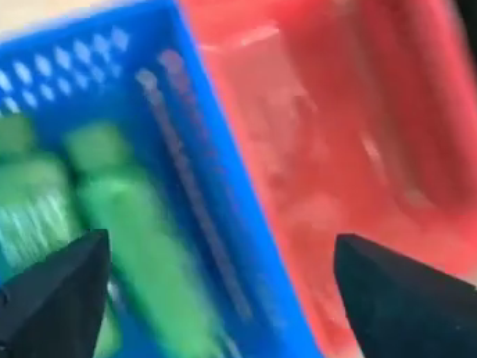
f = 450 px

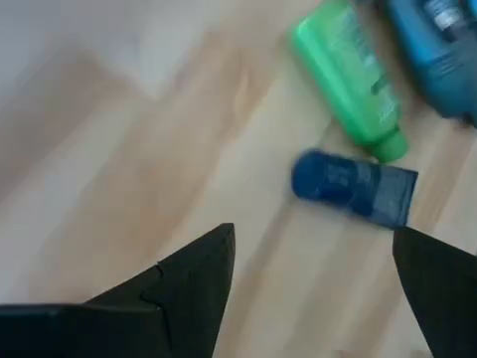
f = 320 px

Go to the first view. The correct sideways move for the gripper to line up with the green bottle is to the left.
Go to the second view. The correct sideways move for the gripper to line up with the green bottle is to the right.
